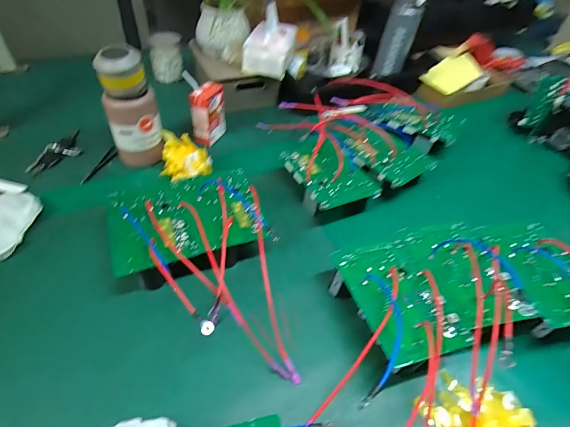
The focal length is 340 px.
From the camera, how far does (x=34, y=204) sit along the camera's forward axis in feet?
1.669

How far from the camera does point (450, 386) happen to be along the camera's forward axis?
16.20 inches

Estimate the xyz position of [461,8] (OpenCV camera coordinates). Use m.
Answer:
(0.510, -0.601, 1.029)

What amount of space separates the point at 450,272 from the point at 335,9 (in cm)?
87.4

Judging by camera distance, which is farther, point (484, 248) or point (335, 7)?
point (335, 7)

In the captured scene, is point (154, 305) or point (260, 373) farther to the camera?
point (154, 305)

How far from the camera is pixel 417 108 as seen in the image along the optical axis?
2.425ft

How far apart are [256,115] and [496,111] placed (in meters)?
0.539

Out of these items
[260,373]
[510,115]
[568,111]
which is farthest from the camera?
[510,115]

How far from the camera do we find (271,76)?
0.747 meters

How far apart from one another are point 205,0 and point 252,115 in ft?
0.945

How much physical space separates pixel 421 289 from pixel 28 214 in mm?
584

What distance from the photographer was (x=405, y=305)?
422 millimetres

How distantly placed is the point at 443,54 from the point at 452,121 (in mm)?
372

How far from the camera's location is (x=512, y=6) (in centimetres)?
94.3

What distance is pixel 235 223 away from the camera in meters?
0.484

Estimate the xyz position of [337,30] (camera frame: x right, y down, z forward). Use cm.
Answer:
(13.1, -46.7, 87.2)

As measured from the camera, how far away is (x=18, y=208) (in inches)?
19.33

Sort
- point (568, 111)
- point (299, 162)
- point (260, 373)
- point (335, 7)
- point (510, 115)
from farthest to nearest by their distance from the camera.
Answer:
point (335, 7)
point (510, 115)
point (568, 111)
point (299, 162)
point (260, 373)

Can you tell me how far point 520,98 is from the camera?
2.728 ft

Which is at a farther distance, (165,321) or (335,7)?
(335,7)

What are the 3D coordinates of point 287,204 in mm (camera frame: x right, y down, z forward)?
(3, -15, 587)

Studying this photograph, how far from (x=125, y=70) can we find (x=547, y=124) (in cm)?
85.2
